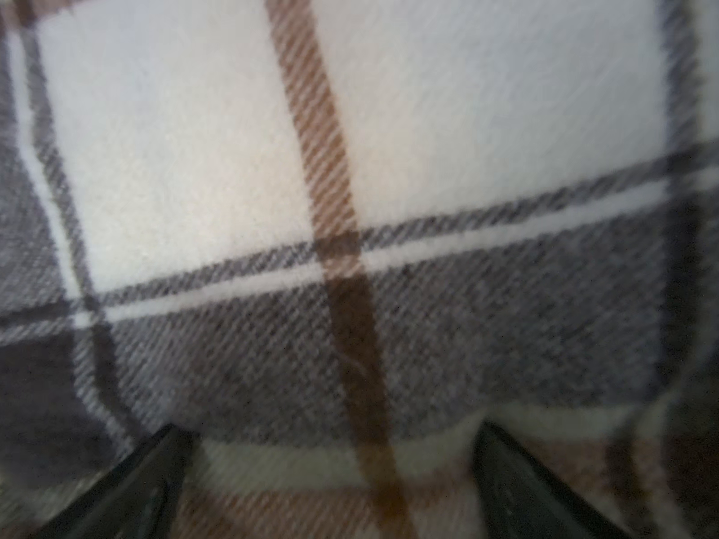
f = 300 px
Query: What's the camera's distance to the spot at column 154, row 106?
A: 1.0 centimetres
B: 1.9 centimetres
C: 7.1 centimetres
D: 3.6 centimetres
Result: C: 7.1 centimetres
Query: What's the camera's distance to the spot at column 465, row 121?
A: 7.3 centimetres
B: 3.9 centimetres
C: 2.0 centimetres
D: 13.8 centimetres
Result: A: 7.3 centimetres
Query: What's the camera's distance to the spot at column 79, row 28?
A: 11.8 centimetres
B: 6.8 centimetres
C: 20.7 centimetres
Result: B: 6.8 centimetres
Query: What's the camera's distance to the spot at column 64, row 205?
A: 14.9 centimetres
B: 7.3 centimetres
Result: B: 7.3 centimetres
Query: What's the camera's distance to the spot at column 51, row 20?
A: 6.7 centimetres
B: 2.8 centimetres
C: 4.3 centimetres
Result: A: 6.7 centimetres
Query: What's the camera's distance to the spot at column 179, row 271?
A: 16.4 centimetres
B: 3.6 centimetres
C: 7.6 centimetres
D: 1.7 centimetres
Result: C: 7.6 centimetres
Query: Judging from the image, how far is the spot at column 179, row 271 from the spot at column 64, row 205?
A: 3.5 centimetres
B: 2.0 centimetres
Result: A: 3.5 centimetres
